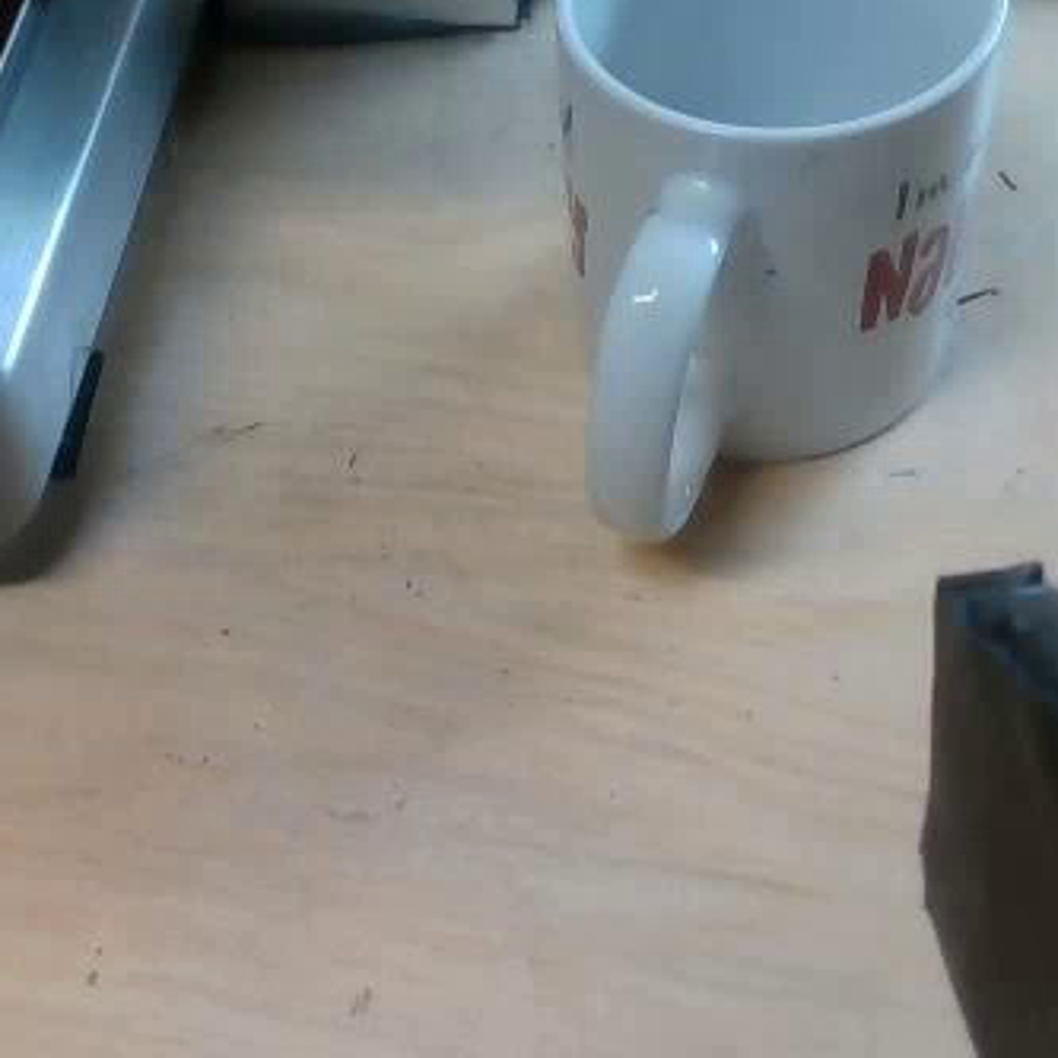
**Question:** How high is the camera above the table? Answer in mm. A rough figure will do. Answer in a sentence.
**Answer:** The camera is at 332 mm.

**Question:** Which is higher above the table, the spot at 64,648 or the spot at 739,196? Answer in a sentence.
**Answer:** It's the spot at 739,196.

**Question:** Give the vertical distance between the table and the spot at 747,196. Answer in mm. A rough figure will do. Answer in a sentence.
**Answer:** Its height is 82 mm.

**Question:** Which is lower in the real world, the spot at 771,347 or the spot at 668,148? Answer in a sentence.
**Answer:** It's the spot at 771,347.

